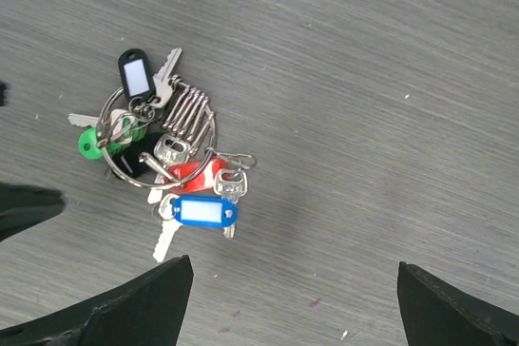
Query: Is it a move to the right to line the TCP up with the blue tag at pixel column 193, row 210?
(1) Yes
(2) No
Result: (2)
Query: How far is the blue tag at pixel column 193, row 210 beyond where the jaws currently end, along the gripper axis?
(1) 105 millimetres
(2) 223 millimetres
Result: (1)
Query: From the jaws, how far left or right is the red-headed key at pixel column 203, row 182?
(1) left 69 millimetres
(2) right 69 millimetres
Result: (1)
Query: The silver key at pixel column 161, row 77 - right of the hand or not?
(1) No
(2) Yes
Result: (1)
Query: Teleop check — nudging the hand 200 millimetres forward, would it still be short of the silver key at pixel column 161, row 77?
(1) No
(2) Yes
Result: (1)
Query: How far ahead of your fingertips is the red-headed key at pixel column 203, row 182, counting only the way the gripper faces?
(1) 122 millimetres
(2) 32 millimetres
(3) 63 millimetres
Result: (1)
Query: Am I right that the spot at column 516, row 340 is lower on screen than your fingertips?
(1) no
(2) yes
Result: (2)
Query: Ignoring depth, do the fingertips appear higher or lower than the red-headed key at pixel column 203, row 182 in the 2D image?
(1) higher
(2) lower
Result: (2)
